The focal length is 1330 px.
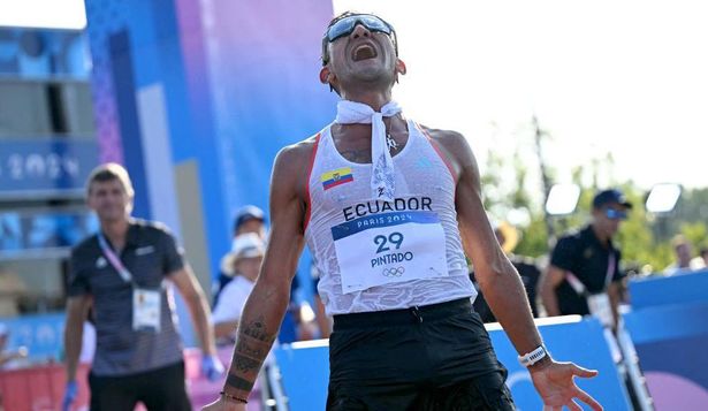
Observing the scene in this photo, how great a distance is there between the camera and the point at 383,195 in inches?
155

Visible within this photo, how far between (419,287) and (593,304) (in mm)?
5589

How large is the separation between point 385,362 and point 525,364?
50 centimetres

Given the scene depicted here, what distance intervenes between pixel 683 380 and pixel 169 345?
295cm

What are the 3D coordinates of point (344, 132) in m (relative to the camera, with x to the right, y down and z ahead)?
(-0.03, -0.23, 4.16)

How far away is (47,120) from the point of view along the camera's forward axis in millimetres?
33125

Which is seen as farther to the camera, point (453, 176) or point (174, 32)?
point (174, 32)

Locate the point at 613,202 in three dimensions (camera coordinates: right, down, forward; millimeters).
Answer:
(1848, -25, 9516)

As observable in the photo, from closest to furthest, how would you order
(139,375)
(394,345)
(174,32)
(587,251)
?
(394,345) < (139,375) < (587,251) < (174,32)

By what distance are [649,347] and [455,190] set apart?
4.18m

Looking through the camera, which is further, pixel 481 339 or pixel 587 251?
pixel 587 251

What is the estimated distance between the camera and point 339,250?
156 inches

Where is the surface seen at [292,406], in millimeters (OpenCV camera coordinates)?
(-251, 829, 5488)

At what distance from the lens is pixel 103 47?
1295cm

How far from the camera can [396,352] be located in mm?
3828

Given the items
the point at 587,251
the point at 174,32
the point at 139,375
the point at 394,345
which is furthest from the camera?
the point at 174,32

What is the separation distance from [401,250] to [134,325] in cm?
364

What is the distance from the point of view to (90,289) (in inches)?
290

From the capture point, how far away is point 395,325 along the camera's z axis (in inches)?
152

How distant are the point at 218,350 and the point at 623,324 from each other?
2.96 metres

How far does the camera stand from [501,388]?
12.7ft

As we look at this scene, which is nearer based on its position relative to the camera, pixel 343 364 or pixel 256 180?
pixel 343 364

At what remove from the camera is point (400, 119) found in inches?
166
